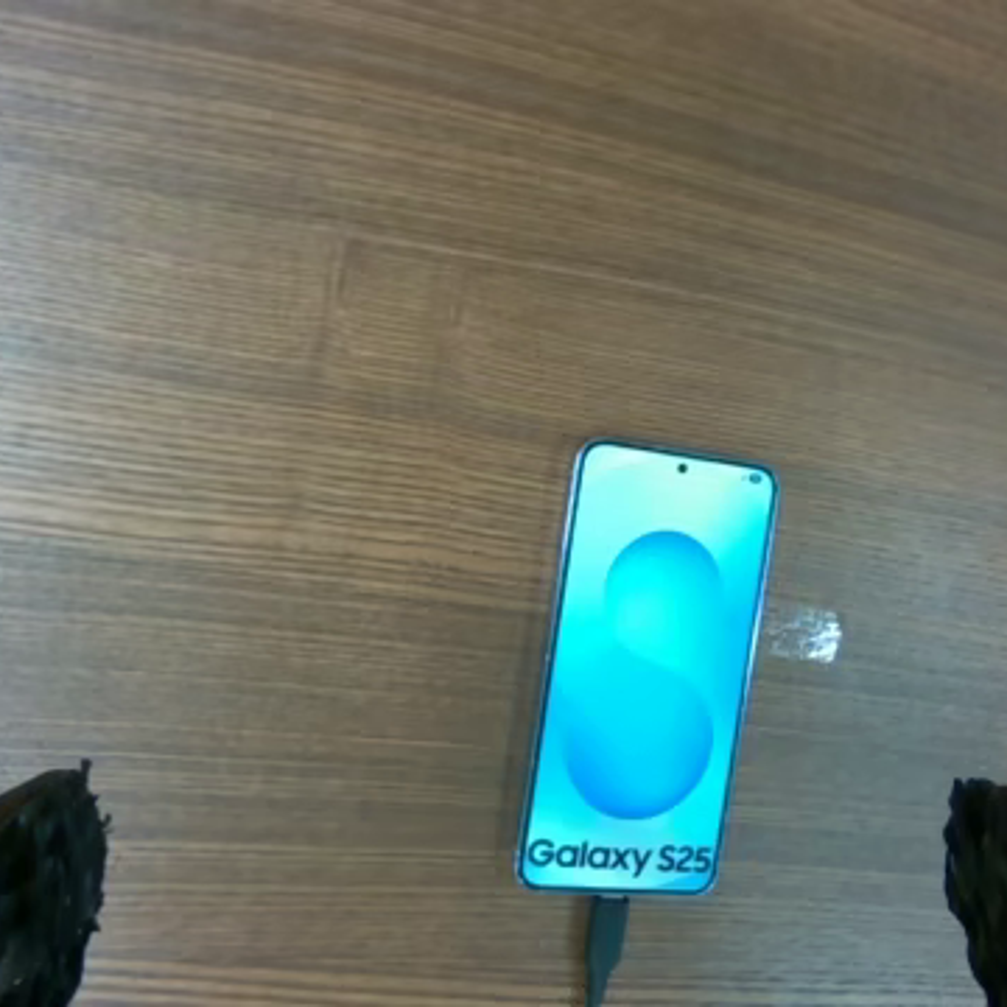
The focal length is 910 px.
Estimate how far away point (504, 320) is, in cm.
28.5
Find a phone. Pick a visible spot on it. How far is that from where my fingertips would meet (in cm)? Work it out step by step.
Where the fingertips would meet: pixel (532, 827), depth ≈ 9.5 cm
Phone: pixel (672, 507), depth ≈ 29.4 cm
Ahead = object depth − fingertip depth = 29.4 − 9.5 = 19.9 cm
Right of the fingertips ≈ 4.3 cm
Down from the fingertips ≈ -3.3 cm
Distance = √(ahead² + right² + down²) = √(19.9² + 4.3² + (-3.3)²) = 20.6 cm
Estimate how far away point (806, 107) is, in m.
0.308
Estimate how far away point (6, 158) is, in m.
0.246
